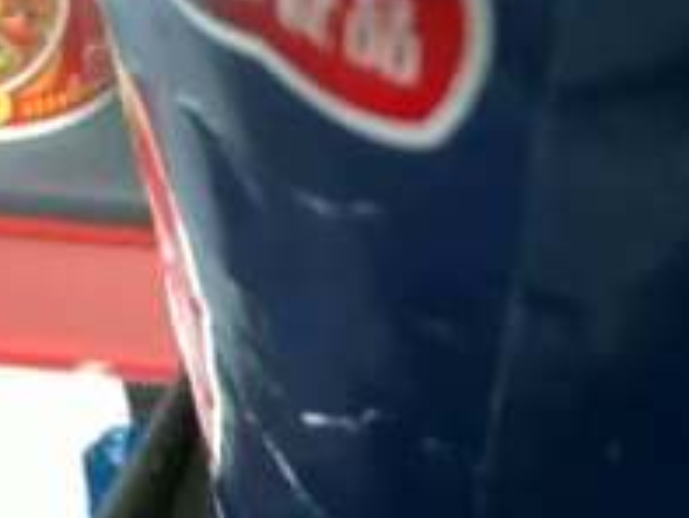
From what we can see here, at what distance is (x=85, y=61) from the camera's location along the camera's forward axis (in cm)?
32.0

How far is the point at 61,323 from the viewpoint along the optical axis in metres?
0.300

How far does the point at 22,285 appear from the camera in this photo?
29.9cm

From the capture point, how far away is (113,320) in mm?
297
